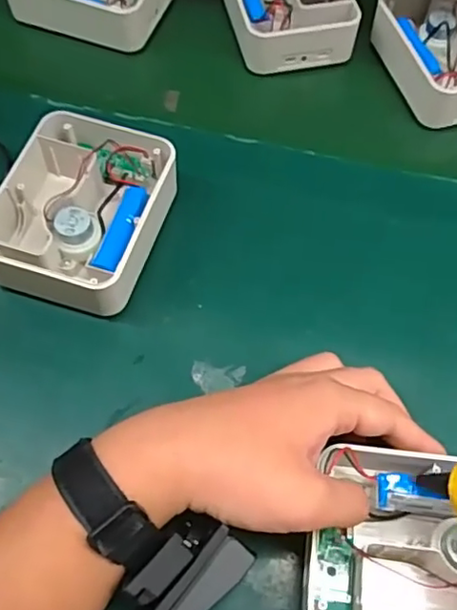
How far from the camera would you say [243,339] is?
39.5 cm

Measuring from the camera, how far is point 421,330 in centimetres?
40.2

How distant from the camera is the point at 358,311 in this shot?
40.5 cm

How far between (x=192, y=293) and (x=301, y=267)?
78mm

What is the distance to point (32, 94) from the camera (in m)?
0.49

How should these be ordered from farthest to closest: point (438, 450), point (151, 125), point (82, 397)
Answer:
point (151, 125), point (82, 397), point (438, 450)

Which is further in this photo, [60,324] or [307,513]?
[60,324]

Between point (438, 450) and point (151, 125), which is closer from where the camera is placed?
point (438, 450)

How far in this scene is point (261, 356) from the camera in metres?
0.39

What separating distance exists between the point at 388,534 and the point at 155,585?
0.474 feet

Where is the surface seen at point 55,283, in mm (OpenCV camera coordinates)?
(-109, -13, 381)

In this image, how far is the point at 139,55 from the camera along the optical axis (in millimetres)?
554

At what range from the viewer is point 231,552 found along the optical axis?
27.2 centimetres

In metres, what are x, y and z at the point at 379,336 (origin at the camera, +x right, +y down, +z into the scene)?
(0.102, 0.022, 0.399)

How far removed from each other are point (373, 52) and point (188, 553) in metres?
0.46

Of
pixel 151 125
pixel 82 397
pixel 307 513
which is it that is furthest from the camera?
pixel 151 125

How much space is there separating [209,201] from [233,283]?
0.235ft

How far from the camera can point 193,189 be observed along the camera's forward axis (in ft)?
1.49

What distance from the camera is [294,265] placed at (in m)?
0.42

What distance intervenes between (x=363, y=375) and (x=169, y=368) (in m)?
0.13

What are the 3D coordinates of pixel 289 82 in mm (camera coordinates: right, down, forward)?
(55, -199, 550)

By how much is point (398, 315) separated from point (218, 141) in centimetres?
20.1

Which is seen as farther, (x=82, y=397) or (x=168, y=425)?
(x=82, y=397)
